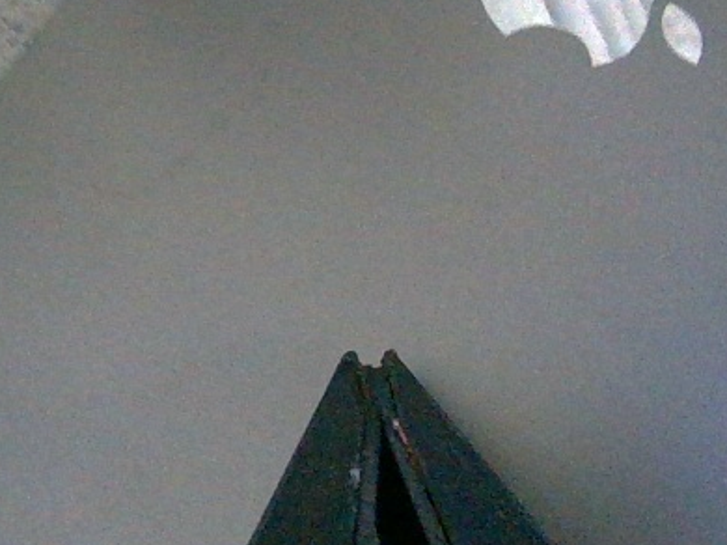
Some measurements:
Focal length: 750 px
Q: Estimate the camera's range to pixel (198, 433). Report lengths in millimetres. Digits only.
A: 127
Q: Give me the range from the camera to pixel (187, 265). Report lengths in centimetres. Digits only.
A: 14
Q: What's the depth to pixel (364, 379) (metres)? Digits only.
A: 0.09
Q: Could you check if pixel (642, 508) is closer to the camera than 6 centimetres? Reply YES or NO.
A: NO.
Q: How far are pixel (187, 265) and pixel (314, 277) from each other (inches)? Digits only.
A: 1
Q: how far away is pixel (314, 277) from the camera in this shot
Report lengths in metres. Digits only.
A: 0.12
